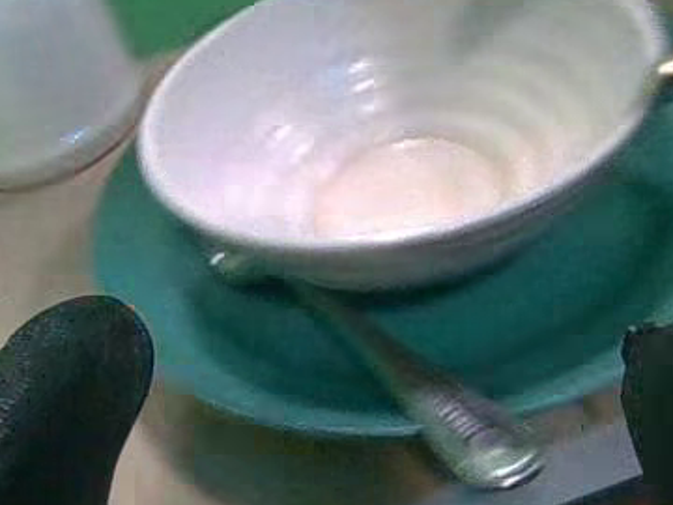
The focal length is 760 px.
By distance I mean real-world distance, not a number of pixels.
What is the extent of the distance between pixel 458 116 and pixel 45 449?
22.4 centimetres

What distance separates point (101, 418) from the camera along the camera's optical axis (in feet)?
0.275

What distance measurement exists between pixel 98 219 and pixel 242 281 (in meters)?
0.057

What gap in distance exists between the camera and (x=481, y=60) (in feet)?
0.863

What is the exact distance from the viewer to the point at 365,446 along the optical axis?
21.2 centimetres

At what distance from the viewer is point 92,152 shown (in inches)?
13.81

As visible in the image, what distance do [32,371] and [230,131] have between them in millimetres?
193

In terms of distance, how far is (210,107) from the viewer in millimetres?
256

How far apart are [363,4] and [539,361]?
0.144 metres

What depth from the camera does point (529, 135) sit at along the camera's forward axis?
0.250 m

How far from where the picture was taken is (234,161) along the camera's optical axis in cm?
25.8

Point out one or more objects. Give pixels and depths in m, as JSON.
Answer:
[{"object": "spoon", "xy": [399, 389], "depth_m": 0.190}]

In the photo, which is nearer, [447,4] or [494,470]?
[494,470]

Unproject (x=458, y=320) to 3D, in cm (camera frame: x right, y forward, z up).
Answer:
(3.6, 22.7, -2.0)

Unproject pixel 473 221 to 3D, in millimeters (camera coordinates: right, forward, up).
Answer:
(32, 180, 7)

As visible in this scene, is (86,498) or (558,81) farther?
(558,81)

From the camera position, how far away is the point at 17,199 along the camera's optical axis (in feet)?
1.122

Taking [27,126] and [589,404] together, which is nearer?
[589,404]
